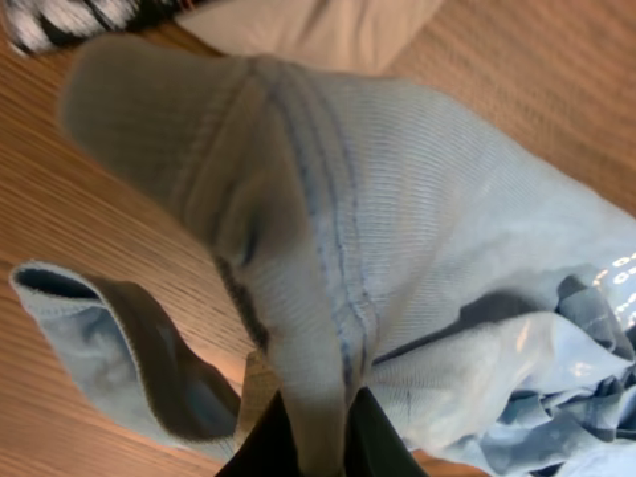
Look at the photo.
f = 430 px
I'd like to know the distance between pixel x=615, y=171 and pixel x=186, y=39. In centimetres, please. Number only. 23.1
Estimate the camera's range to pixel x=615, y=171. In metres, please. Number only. 0.231
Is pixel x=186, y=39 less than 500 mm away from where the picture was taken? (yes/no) Yes.
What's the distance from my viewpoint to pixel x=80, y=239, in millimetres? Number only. 220
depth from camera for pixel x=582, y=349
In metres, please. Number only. 0.234
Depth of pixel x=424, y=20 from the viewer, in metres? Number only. 0.199
